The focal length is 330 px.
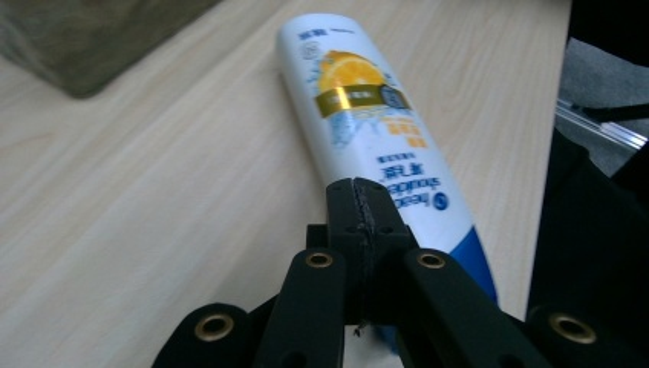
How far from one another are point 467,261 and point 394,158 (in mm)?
50

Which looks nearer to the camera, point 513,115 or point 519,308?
point 519,308

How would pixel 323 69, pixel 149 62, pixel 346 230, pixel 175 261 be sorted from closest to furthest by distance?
1. pixel 346 230
2. pixel 175 261
3. pixel 323 69
4. pixel 149 62

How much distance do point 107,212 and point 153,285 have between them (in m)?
0.040

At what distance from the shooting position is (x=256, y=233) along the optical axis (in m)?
0.152

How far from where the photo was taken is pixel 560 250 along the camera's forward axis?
26.9 centimetres

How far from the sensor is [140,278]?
13.4 cm

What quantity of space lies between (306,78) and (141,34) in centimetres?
9.6

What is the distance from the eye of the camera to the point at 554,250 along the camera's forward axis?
0.881 feet

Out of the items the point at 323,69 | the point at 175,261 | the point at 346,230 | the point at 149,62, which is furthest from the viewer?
the point at 149,62

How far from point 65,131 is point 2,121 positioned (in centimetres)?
2.7

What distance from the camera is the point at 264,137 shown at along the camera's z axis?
177 mm

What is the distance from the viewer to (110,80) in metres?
0.177

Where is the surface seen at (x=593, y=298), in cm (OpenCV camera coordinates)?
(20.7, 8.8, 25.4)

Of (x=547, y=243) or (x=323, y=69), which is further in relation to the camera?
(x=547, y=243)

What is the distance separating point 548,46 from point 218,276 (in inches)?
11.74

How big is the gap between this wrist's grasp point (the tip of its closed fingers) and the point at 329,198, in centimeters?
2.0

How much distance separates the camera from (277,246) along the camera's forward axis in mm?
151

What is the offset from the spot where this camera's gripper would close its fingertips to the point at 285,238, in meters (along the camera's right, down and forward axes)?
(-0.028, 0.017, 0.039)

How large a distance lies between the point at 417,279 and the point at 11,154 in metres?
0.184

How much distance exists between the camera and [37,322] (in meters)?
0.121

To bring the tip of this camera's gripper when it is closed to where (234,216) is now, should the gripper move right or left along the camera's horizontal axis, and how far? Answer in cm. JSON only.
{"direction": "left", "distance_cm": 5.1}

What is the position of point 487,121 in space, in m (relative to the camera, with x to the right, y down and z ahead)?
(0.104, -0.040, 0.212)

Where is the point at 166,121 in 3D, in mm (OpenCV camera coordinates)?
(-82, -32, 171)

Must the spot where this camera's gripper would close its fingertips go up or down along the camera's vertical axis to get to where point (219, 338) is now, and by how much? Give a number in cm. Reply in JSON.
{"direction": "down", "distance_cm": 1.7}

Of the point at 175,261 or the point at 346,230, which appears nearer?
the point at 346,230

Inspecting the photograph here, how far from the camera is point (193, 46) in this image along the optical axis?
7.87 inches
